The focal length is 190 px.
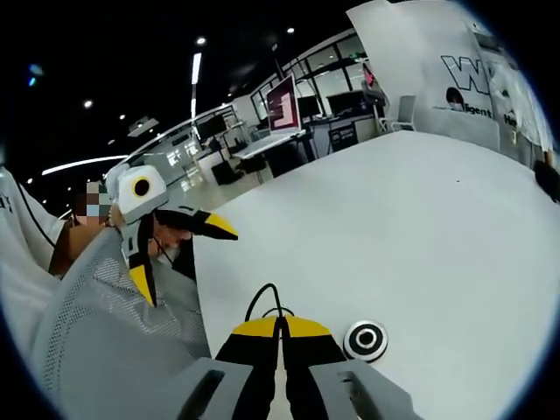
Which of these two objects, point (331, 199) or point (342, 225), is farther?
point (331, 199)

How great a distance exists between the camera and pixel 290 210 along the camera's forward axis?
395 mm

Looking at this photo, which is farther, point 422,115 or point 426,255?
point 422,115

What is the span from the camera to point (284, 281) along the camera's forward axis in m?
0.241

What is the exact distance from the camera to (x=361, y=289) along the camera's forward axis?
0.639 feet

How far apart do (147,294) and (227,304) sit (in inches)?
4.80

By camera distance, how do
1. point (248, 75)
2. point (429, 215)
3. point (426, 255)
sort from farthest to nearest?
1. point (248, 75)
2. point (429, 215)
3. point (426, 255)

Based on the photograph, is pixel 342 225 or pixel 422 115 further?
pixel 422 115

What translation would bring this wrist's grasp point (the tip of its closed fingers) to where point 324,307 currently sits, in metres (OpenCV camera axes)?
(0.044, 0.035, 0.066)

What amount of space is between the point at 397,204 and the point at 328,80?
3.673m

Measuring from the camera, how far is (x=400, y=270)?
0.193 m

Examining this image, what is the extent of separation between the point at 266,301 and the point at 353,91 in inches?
122.72

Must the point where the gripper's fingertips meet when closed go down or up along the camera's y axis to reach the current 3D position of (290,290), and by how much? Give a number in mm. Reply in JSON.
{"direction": "down", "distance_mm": 25}

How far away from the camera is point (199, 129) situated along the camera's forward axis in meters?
2.719

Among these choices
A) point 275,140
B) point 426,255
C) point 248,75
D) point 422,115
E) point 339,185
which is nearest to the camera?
point 426,255

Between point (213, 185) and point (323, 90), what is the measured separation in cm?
286.3

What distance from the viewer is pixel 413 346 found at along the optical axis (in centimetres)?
11.5

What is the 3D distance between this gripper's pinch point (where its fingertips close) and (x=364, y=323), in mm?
84

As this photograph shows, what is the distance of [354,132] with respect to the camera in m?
1.846

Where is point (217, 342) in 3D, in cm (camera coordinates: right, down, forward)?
(-7.9, 14.8, 18.4)

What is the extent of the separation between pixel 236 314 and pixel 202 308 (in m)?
0.063

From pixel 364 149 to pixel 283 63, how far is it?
384.0 cm

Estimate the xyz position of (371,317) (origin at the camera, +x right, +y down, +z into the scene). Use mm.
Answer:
(95, 101, 162)

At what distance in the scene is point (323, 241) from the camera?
0.285 meters

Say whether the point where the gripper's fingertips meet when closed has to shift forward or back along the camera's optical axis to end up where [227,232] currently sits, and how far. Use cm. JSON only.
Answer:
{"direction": "forward", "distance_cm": 9.4}

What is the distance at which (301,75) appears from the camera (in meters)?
2.970

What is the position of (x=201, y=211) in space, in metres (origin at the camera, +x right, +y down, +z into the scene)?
(-0.110, -0.016, 0.237)
